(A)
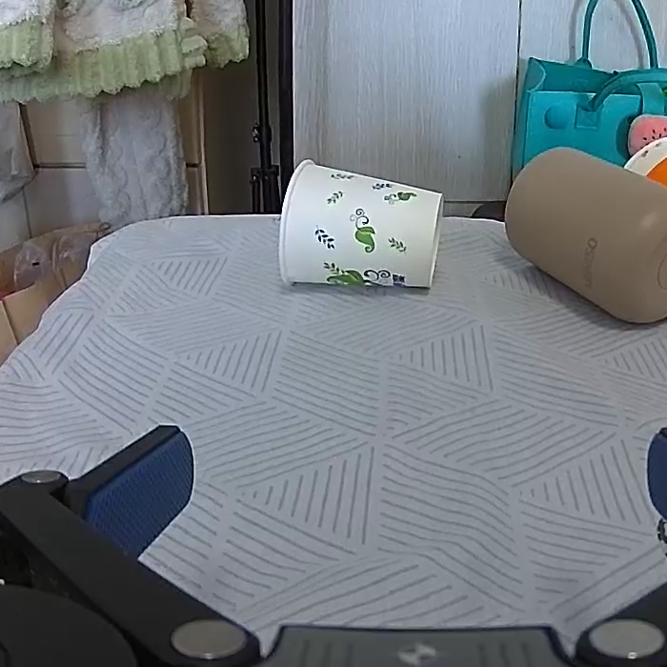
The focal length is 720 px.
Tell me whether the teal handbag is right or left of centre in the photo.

right

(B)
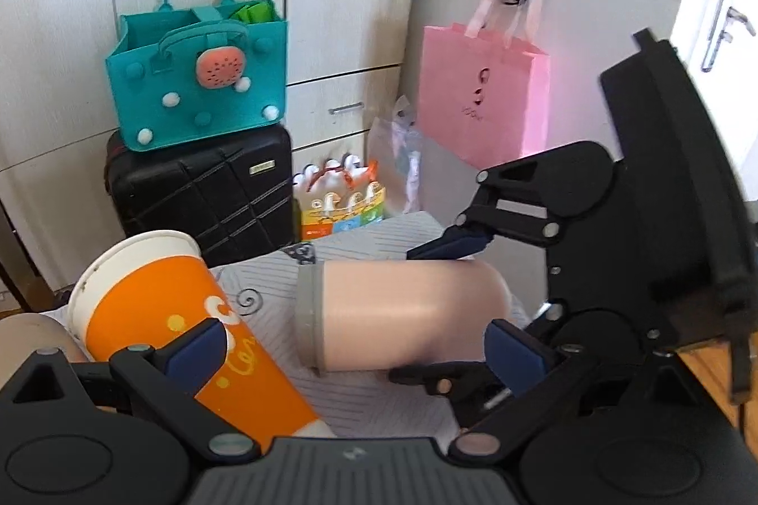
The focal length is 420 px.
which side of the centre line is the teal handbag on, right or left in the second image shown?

left

